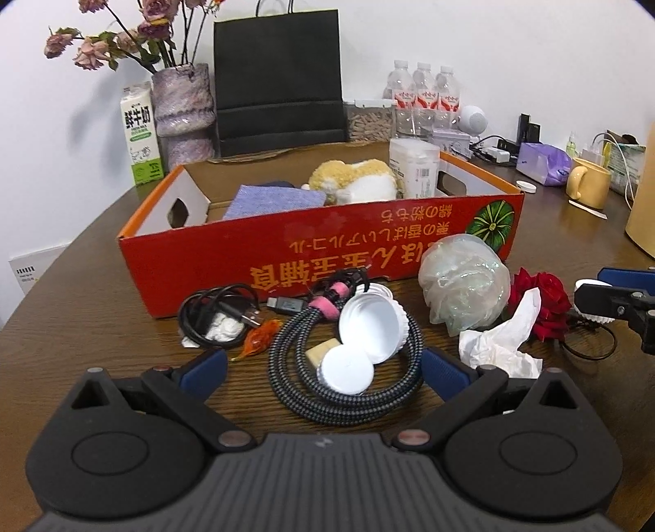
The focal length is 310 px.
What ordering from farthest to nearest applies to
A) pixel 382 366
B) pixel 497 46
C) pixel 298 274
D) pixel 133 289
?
pixel 497 46 → pixel 133 289 → pixel 298 274 → pixel 382 366

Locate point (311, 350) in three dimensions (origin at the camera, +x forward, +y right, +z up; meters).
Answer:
(0.176, -0.008, -0.045)

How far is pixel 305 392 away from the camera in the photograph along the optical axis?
164mm

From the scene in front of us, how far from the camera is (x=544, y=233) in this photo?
0.322 m

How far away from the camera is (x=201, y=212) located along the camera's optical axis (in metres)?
0.352

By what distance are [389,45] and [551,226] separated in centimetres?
56.8

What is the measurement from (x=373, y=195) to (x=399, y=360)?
6.74 inches

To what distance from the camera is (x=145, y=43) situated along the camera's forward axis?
42.7 centimetres

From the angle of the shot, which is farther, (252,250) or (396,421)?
(252,250)

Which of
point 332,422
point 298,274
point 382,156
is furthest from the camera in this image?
point 382,156

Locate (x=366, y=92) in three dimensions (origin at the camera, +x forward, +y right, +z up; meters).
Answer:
(0.647, 0.100, 0.442)

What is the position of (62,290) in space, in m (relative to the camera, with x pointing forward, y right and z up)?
(0.257, -0.305, -0.020)

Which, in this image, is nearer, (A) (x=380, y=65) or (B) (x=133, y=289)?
(B) (x=133, y=289)

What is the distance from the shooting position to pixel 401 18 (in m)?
0.536

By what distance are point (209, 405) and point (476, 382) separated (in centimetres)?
14.3

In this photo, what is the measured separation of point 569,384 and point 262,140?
63.2 cm

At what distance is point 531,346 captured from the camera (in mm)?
179

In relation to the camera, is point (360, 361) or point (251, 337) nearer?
point (360, 361)

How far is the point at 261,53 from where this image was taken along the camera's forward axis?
19.03 inches

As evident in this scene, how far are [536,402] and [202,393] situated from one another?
0.122m

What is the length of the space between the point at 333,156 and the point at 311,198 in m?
0.120

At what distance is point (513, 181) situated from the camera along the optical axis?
0.509 metres

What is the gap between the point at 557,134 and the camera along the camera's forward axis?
72.3cm
